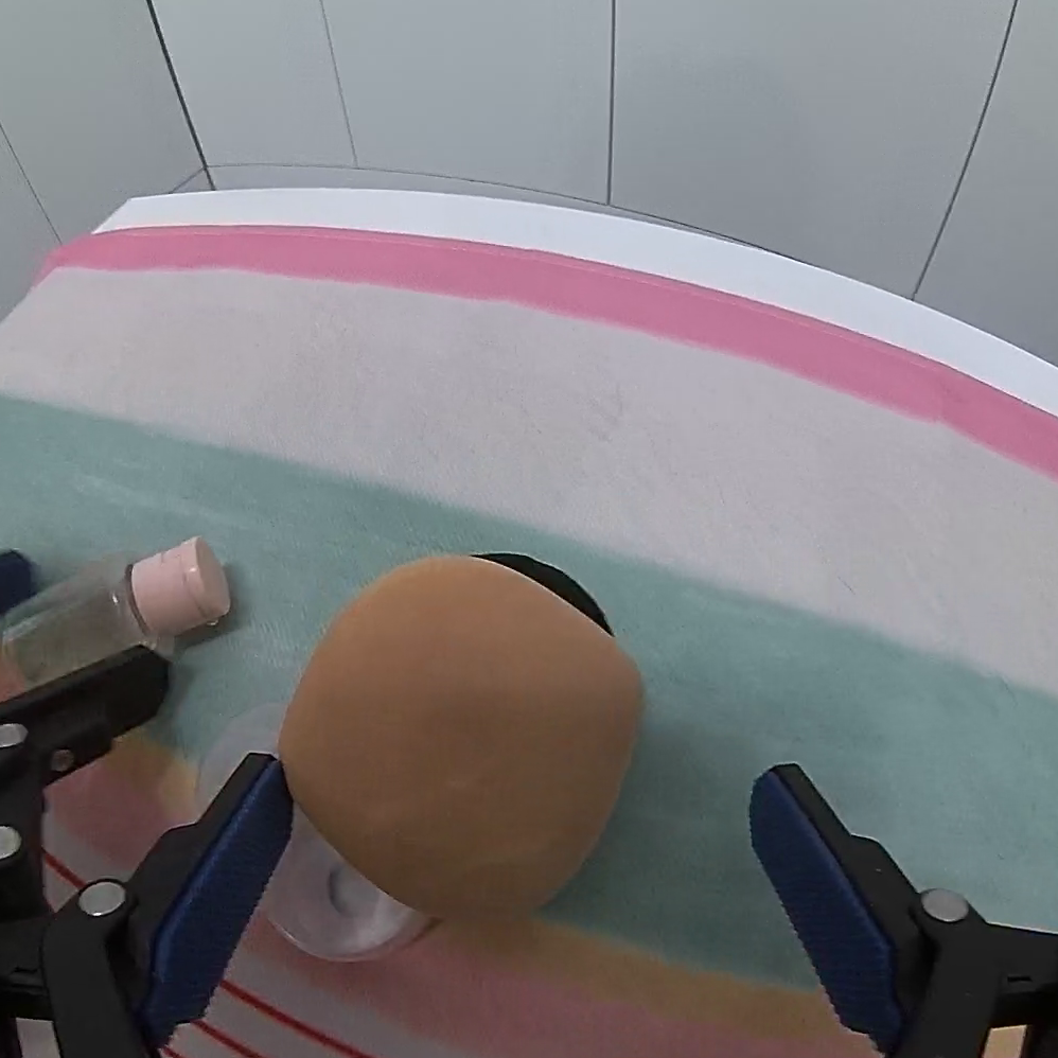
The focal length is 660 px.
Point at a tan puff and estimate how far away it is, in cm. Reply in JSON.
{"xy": [460, 733], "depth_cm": 10.0}
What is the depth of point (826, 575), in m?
0.146
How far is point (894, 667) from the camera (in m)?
0.134
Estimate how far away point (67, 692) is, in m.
0.107
